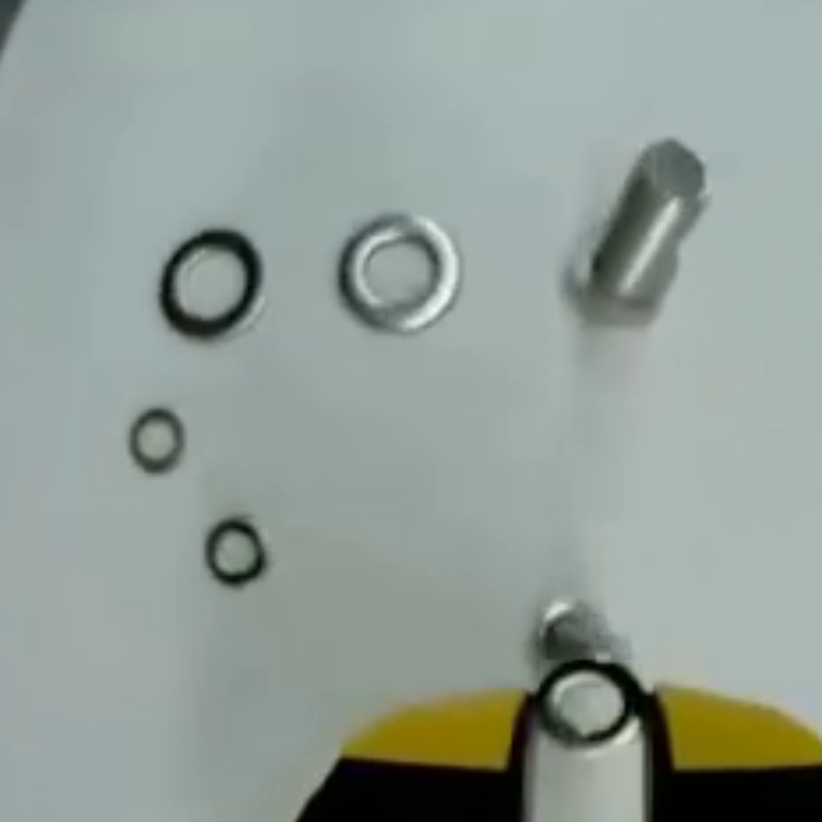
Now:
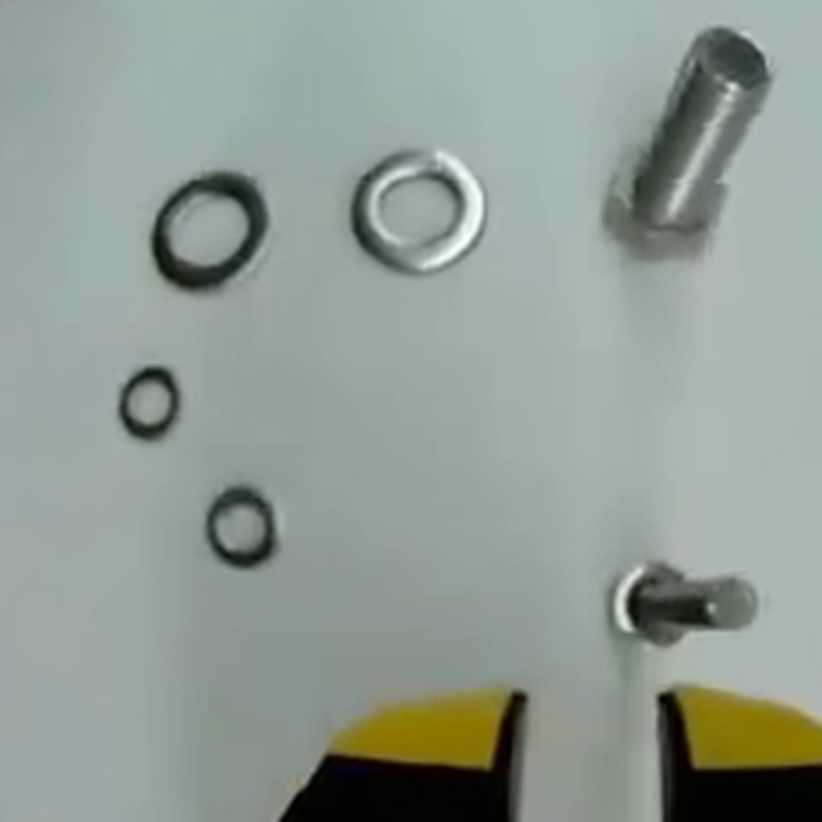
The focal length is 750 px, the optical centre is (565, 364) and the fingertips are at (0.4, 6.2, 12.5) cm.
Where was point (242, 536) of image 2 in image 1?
[236, 560]
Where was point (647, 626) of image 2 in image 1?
[559, 658]
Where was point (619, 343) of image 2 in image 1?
[575, 403]
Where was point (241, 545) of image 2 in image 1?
[236, 568]
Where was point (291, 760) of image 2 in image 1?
[299, 762]
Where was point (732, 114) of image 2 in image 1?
[675, 221]
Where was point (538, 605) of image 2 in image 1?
[493, 627]
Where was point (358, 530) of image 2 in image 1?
[344, 554]
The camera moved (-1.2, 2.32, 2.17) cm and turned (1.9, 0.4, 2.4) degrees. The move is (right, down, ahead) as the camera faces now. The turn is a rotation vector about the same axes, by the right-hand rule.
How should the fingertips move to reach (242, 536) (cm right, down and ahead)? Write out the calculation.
In image 1: (236, 560)
Lens distortion: too large to triangulate
Depth ~ 16.2 cm
Right of the camera ~ -7.6 cm
Down from the camera ~ 4.1 cm
Offset = (right, down, depth) - fingertips = (-7.6, 4.1, 16.2) - (0.4, 6.2, 12.5) = (-8.0, -2.1, 3.7) cm
Between the fingers? no
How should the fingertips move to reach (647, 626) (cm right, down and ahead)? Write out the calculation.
In image 1: (559, 658)
Lens distortion: too large to triangulate
Depth ~ 16.3 cm
Right of the camera ~ 1.9 cm
Down from the camera ~ 6.0 cm
Offset = (right, down, depth) - fingertips = (1.9, 6.0, 16.3) - (0.4, 6.2, 12.5) = (1.5, -0.2, 3.8) cm
Between the fingers? no
